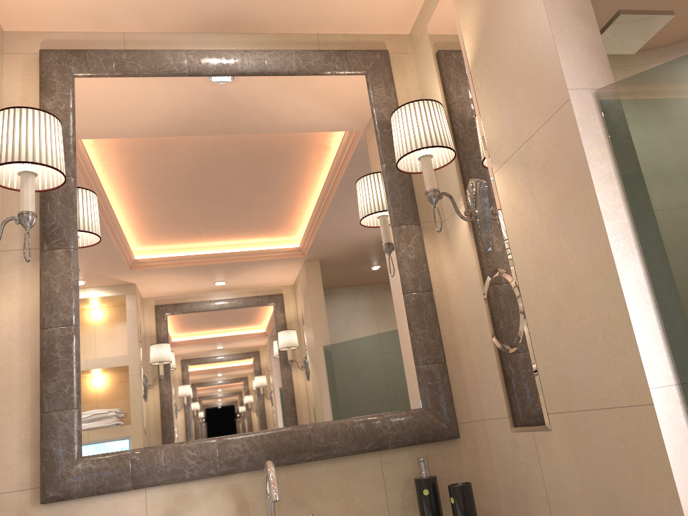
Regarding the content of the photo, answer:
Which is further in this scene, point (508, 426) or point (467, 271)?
point (467, 271)

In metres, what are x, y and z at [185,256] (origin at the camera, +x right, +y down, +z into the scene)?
(-0.46, 0.00, 1.74)

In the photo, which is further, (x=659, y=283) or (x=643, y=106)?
(x=643, y=106)

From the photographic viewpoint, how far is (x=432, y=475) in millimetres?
1649

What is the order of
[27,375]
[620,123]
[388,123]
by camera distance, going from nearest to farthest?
[27,375]
[388,123]
[620,123]

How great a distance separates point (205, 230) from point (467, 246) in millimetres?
791

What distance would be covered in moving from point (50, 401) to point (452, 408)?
110 centimetres

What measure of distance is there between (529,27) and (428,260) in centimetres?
77

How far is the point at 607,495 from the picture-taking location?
49.2 inches

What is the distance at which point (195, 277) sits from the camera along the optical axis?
1.73 metres

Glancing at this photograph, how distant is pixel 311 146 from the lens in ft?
6.32

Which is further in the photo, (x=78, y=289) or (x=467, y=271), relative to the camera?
(x=467, y=271)

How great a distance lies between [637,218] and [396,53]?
7.93 ft

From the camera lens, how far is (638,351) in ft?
3.69

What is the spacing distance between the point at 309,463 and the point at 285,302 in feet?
1.50

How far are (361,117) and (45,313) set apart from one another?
44.5 inches

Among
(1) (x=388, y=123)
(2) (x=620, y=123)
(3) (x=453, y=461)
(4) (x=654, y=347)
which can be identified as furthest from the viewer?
(2) (x=620, y=123)

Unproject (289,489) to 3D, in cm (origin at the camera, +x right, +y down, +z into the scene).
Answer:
(-15, 63, 163)

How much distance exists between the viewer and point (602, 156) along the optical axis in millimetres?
1241

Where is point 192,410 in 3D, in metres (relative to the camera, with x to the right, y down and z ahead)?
(-0.41, 0.42, 1.62)

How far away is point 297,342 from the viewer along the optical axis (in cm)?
173

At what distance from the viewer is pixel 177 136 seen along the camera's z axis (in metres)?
1.84

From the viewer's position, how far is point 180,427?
1.60 meters
